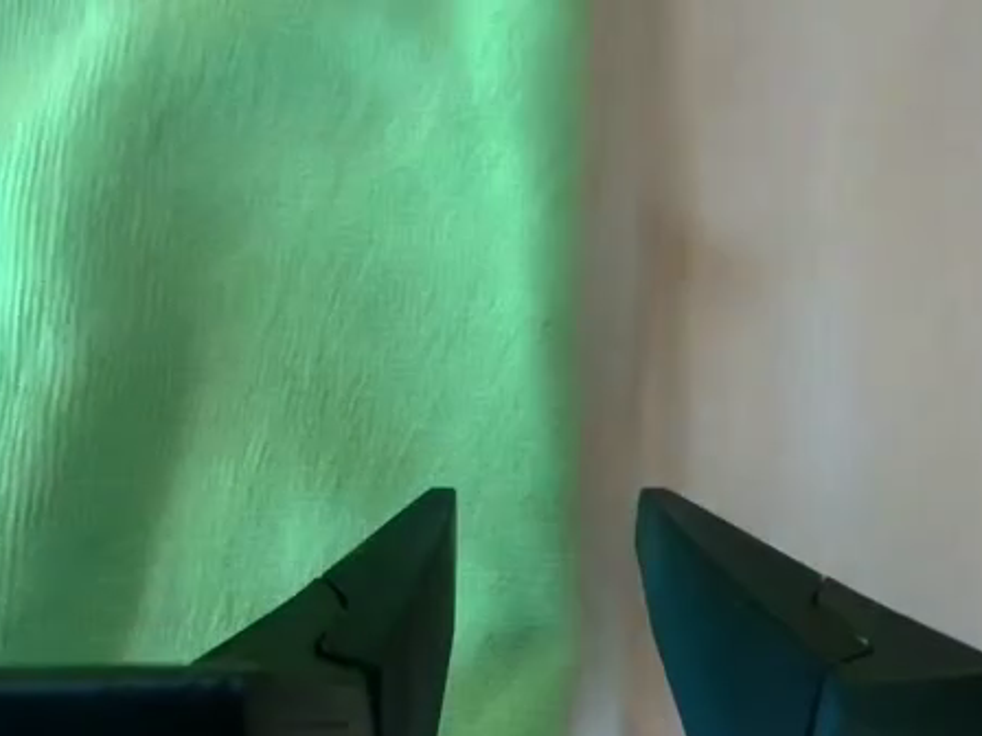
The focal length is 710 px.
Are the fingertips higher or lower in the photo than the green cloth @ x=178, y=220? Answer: In the photo, the fingertips appear lower than the green cloth @ x=178, y=220.
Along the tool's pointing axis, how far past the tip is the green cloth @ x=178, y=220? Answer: About 3.7 centimeters.
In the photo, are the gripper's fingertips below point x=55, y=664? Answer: No.
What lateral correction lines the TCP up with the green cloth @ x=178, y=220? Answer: I'd say 6.9 centimeters to the left.
